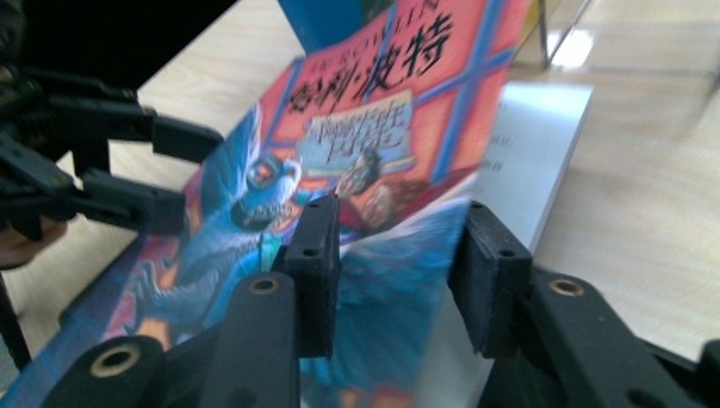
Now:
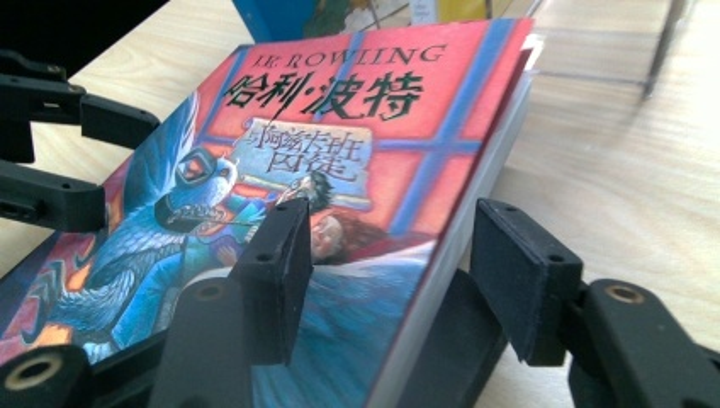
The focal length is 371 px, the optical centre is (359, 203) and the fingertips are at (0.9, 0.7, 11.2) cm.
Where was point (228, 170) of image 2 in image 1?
[293, 169]
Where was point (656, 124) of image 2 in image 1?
out of view
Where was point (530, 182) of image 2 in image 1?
[593, 179]
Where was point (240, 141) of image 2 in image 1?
[302, 141]
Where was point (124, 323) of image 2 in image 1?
[214, 316]
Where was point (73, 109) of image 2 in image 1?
[146, 128]
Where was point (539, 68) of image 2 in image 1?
[593, 64]
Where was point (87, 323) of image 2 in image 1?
[181, 317]
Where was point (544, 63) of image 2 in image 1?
[598, 59]
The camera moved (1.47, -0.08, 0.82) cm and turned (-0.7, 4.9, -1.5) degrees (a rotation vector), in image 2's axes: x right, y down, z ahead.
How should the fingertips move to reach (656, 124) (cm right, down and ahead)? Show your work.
Same point in image 1: out of view, so can't triangulate
Estimated depth ≈ 17.0 cm
Right of the camera ≈ 13.8 cm
Down from the camera ≈ -3.6 cm
Offset = (right, down, depth) - fingertips = (13.8, -3.6, 17.0) - (0.9, 0.7, 11.2) = (12.9, -4.3, 5.8) cm
Between the fingers? no
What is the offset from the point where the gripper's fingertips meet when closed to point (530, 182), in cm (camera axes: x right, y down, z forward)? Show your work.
Same point in image 1: (593, 179)
Lens distortion: small
Corrected for the turn = (593, 179) rotated by (0.7, -4.9, 1.5) degrees = (552, 181)
Disparity in x = 552 - 530 = 22 px
Pixels from centre = 552 - 359 = 193 px
Depth = (focal length · move right - pixels from centre · move ahead) / disparity = (371 · 1.47 - 193 · 0.82) / 22 = (545.37 - 158.26) / 22 = 387.11 / 22 = 17.6 cm
Right of the camera = (x - centre x) · depth / focal length = (530 - 359) · 17.6 / 371 = 8.1 cm
Down from the camera = (y - centre y) · depth / focal length = (182 - 203) · 17.6 / 371 = -1.0 cm
Offset = (right, down, depth) - fingertips = (8.1, -1.0, 17.6) - (0.9, 0.7, 11.2) = (7.2, -1.7, 6.4) cm
Between the fingers? no
